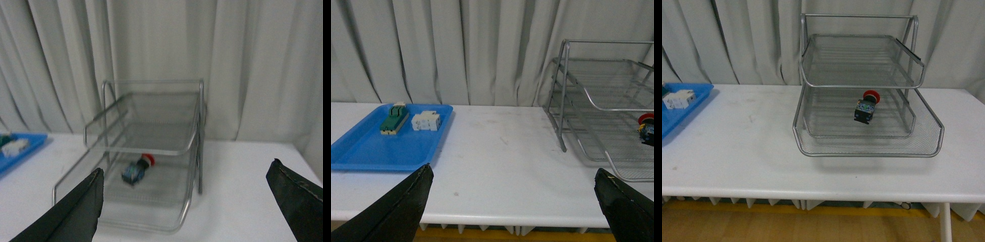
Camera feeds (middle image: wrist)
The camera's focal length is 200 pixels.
### Looking at this frame, how far are the fingertips from the button at (646,126)?
Approx. 17.2 inches

